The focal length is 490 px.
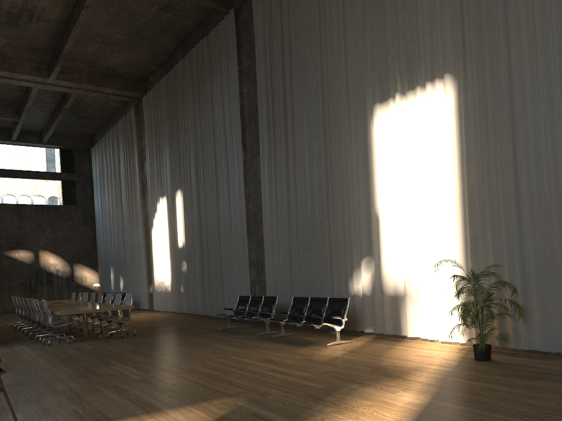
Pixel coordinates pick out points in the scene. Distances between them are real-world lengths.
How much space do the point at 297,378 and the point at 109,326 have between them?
7.88 metres

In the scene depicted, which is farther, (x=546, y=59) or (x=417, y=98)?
(x=417, y=98)

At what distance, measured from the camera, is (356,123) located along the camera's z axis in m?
10.0

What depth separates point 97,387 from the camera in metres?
6.13

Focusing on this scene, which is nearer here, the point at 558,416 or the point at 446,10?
the point at 558,416

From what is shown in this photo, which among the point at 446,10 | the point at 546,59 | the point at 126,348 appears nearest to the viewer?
the point at 546,59

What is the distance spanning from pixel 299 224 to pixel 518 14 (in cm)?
597

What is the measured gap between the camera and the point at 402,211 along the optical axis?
8870mm

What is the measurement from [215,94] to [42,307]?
7790mm

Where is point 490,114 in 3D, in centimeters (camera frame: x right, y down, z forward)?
(314, -143, 764)

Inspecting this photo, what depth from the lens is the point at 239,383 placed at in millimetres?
5979

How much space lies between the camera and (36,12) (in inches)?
604

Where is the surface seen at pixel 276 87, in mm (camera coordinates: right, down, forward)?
(-102, -2959, 12482)

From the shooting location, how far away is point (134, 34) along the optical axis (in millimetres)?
16974

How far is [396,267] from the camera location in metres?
8.98

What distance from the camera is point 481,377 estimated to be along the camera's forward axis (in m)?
5.65

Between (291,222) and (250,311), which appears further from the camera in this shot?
(291,222)

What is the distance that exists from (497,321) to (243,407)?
4.40 meters

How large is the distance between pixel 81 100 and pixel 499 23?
19.3m

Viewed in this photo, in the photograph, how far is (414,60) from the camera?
29.2 feet

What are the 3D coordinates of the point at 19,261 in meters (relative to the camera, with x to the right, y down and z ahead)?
(-13.65, 2.65, 25.54)

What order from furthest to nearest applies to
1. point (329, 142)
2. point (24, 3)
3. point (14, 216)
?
point (14, 216) > point (24, 3) > point (329, 142)

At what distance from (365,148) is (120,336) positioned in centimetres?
728
